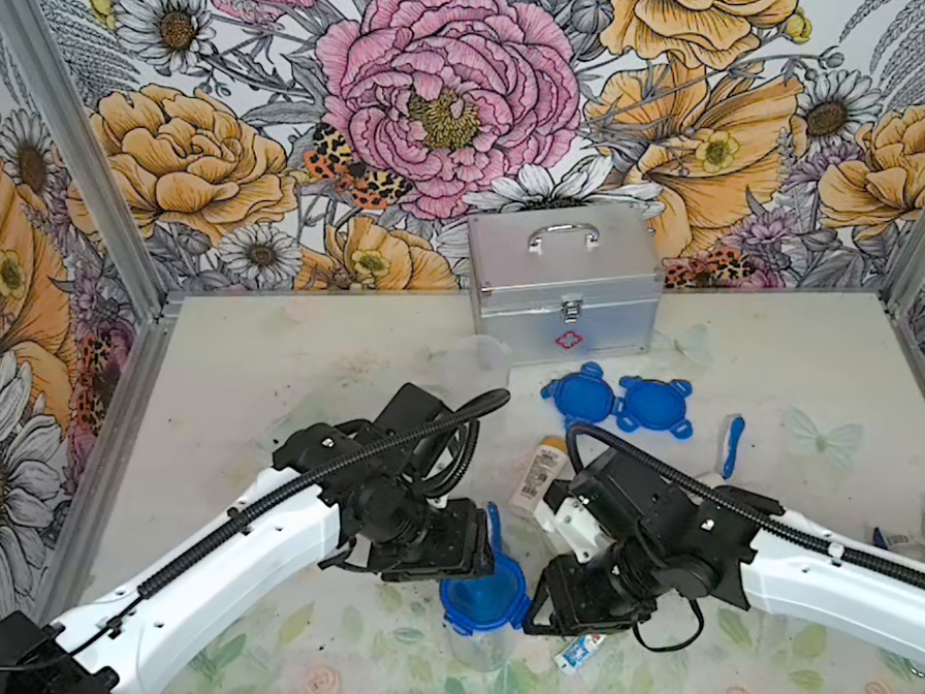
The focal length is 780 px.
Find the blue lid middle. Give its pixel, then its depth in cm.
(647, 403), 110.1 cm
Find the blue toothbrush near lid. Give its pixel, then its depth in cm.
(736, 428), 107.4 cm
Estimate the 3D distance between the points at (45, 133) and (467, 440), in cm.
71.5
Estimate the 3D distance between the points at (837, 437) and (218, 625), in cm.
86.7
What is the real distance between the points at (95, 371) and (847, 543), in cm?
100.1
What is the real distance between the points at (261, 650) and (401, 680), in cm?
16.3
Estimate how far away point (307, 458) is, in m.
0.569
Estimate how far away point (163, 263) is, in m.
1.228
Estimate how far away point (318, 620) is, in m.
0.905
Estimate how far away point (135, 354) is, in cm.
122.7
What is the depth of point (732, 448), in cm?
104.3
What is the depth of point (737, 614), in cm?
91.1
